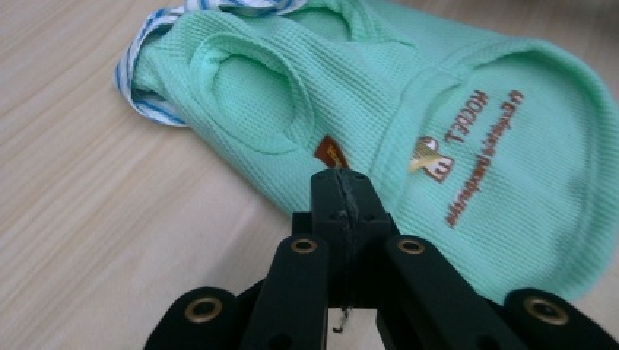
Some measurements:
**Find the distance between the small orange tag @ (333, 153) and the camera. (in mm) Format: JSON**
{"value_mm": 153}

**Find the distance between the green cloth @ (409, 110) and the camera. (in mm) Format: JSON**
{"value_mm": 161}

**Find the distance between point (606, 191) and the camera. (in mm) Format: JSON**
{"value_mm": 158}

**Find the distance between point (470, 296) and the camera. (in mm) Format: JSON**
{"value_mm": 55}

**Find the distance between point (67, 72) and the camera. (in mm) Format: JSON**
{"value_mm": 180}

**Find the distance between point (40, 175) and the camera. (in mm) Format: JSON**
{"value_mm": 155}

